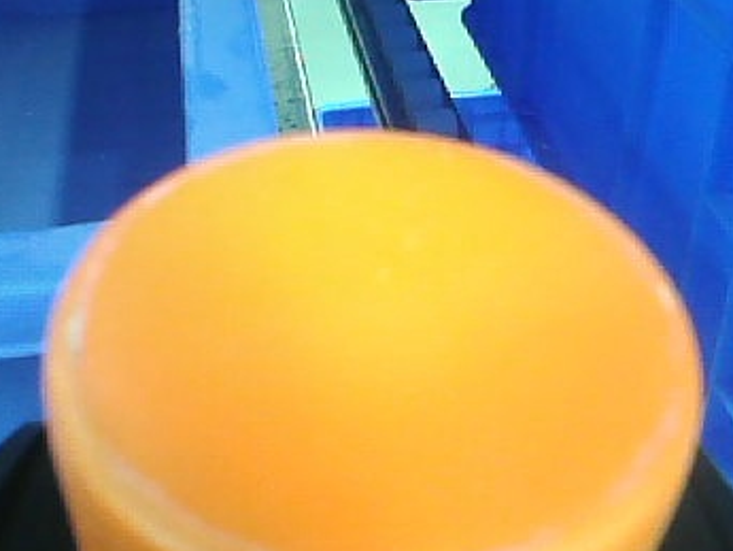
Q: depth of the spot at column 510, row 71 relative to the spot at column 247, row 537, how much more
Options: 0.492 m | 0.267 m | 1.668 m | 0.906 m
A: 0.492 m
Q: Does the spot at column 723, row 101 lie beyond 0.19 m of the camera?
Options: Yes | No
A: Yes
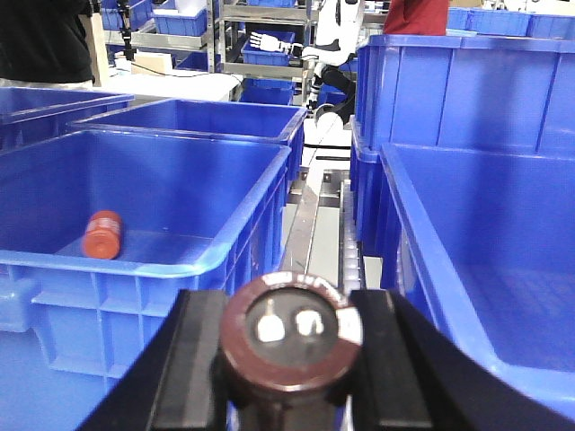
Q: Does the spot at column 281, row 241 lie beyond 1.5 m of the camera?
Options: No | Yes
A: No
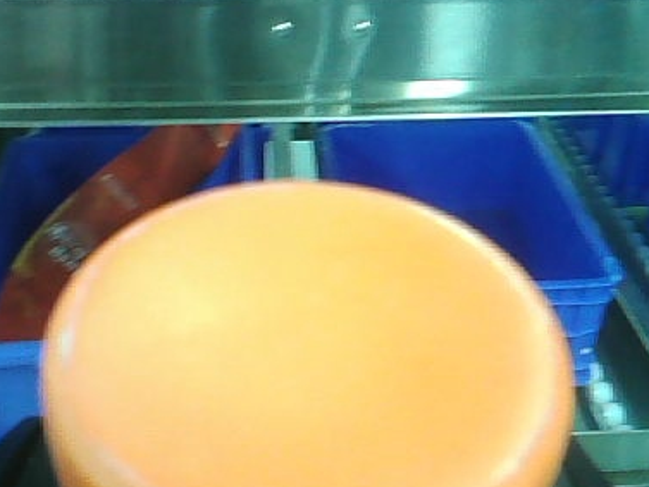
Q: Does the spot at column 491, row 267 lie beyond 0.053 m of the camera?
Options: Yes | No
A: Yes
